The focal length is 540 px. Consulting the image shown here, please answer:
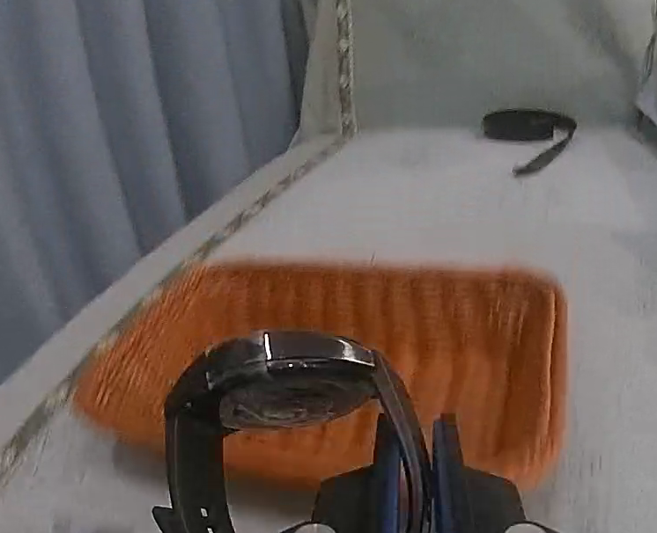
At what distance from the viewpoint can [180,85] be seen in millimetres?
895

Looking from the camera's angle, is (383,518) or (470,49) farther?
(470,49)

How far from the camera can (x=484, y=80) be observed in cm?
105.7

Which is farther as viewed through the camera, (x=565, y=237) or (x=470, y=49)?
(x=470, y=49)

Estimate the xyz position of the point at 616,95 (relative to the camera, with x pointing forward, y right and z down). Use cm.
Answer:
(95.2, 56.9, -36.1)

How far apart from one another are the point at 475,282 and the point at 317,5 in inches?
40.37

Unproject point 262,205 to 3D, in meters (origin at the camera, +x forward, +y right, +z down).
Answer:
(0.801, -0.098, -0.091)

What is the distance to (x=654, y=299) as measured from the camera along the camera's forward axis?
41.2 cm

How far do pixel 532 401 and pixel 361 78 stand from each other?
1.02 m

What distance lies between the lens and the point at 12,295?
0.59 metres

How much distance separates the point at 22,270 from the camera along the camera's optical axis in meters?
0.60

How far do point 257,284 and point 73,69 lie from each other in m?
0.47

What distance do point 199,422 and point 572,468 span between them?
24.2 cm

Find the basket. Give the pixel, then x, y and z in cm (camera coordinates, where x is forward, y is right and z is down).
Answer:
(490, 339), at (36.4, 11.3, 5.0)

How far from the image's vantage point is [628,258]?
0.48m

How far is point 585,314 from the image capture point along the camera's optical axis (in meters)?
0.41

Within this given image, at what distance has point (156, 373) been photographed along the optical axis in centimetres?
37.4

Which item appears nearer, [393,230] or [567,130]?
[393,230]

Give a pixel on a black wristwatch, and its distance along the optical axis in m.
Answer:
(288, 387), 0.119 m
